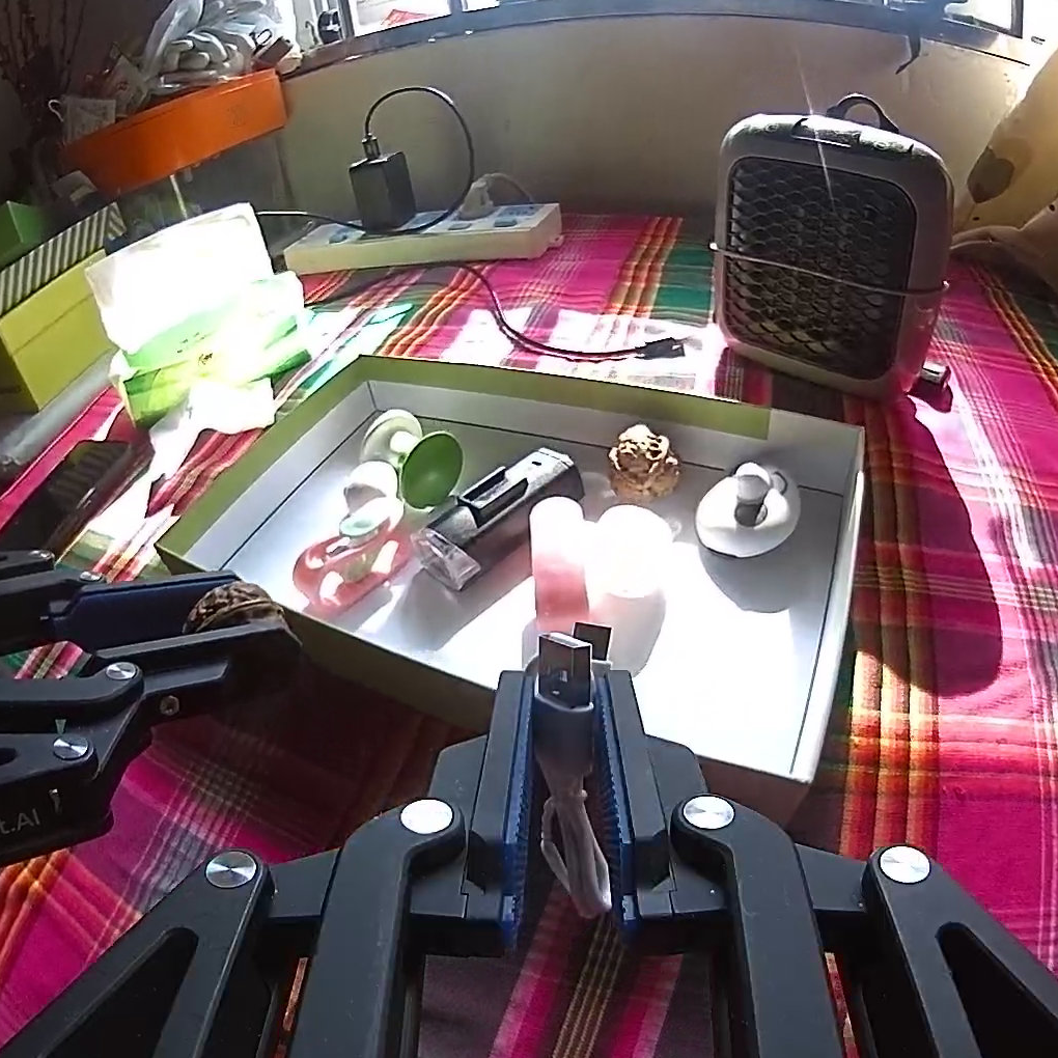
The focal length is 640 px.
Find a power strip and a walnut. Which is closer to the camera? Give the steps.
Power strip: pixel (518, 229), depth ~ 45.6 cm
Walnut: pixel (644, 468), depth ~ 23.6 cm
Comparison: 23.6 < 45.6
Answer: walnut
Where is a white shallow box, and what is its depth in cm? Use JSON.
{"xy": [736, 674], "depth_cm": 19.3}
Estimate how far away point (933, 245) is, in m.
0.221
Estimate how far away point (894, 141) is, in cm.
20.9
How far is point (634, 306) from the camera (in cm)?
39.2
